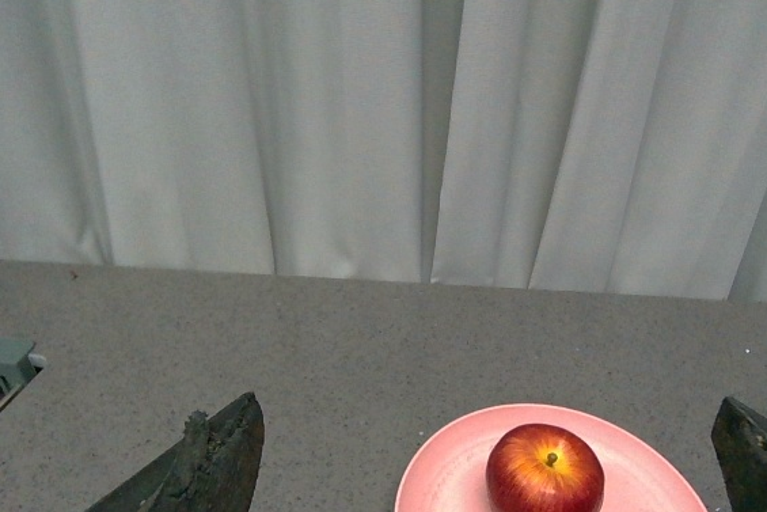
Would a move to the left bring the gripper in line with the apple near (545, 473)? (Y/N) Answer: N.
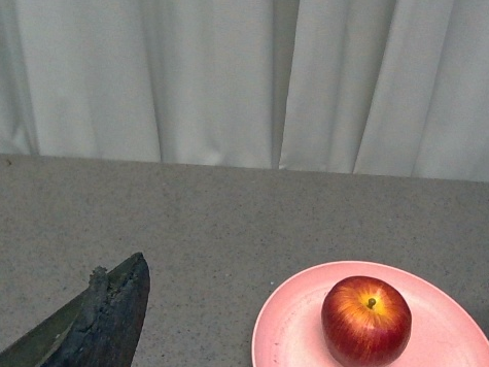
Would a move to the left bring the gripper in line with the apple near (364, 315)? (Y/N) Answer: N.
